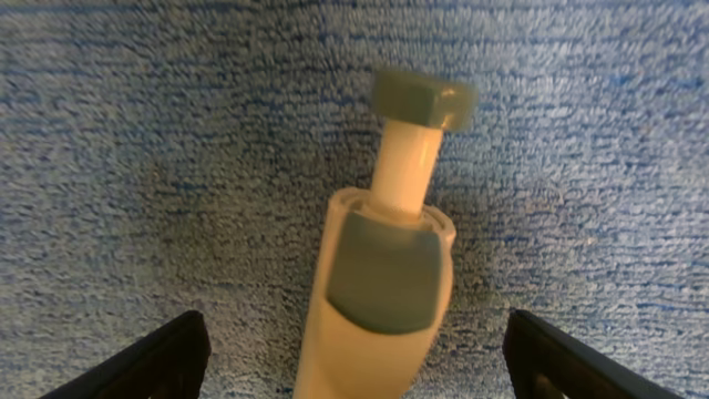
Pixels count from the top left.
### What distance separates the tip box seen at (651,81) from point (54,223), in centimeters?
I don't see any tip box in this image.

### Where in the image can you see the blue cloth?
(134,166)

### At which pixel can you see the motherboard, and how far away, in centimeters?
I don't see any motherboard in this image.

